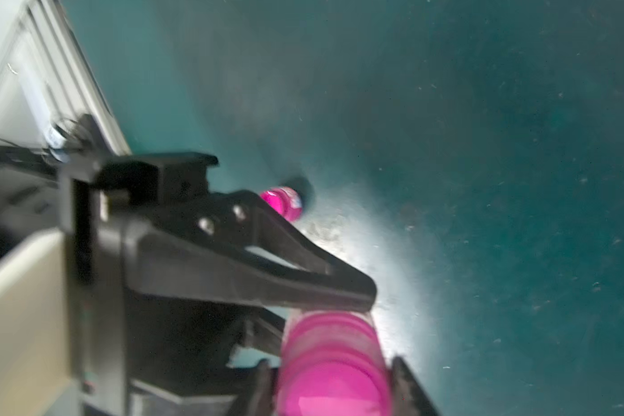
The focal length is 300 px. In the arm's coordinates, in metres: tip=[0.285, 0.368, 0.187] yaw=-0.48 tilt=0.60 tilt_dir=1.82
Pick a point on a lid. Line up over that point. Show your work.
Lid: pixel (333, 389)
Spot straight below the gripper: (324, 376)
Offset right in the picture ~ 0.007 m
Offset up in the picture ~ 0.002 m
Picture right, in the arm's axes = (cos(yaw), sin(yaw)) = (cos(-0.48), sin(-0.48)) = (0.887, -0.462)
Picture up, in the arm's axes = (-sin(yaw), cos(yaw)) = (0.462, 0.887)
Move = offset right * picture right + offset up * picture up = 0.007 * (0.887, -0.462) + 0.002 * (0.462, 0.887) = (0.007, -0.001) m
Goal = tip + move = (0.285, 0.368) + (0.007, -0.001) = (0.292, 0.367) m
Distance to move = sqrt(0.007**2 + (-0.001)**2) = 0.007 m
Lined up to begin with (within 0.02 m)? 0.007 < 0.02, so yes
